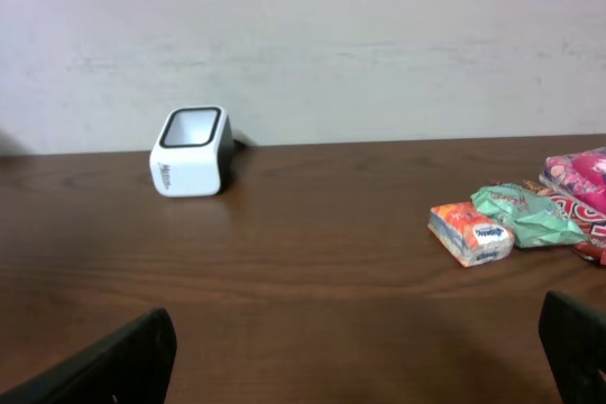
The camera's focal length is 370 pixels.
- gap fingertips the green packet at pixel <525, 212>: 31 cm
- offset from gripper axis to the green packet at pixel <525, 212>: right 17 cm, down 9 cm
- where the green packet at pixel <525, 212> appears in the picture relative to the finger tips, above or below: above
